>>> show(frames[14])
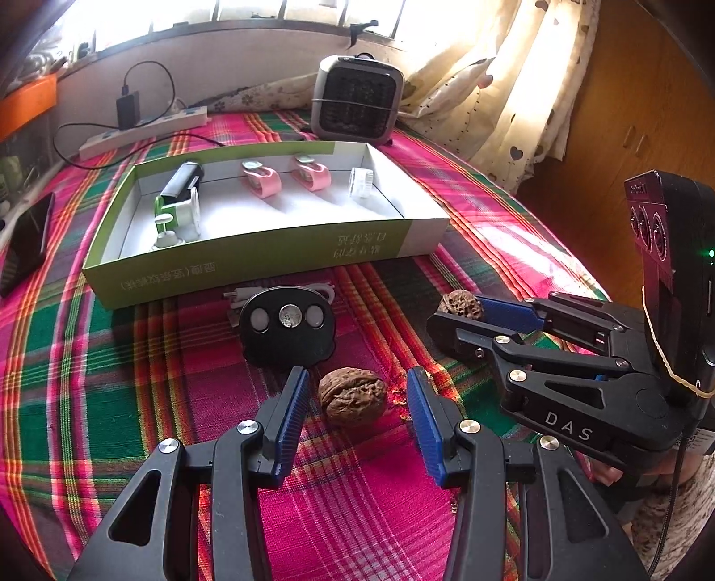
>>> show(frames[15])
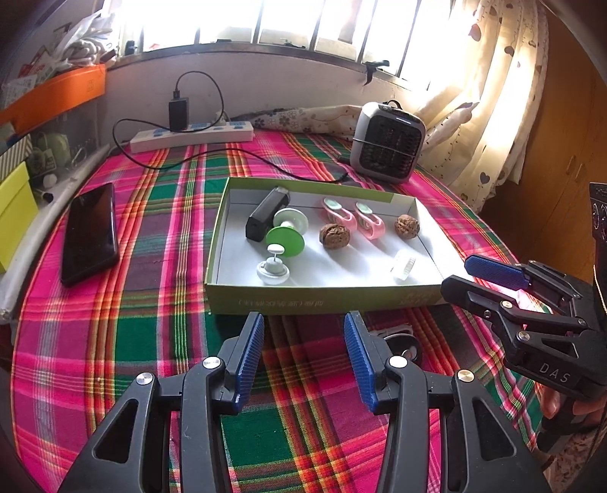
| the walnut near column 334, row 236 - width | 3.0 centimetres |
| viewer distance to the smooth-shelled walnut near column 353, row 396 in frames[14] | 10.4 centimetres |
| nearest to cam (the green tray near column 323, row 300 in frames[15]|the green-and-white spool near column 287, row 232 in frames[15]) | the green tray |
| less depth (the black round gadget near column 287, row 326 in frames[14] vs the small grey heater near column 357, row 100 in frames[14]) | the black round gadget |
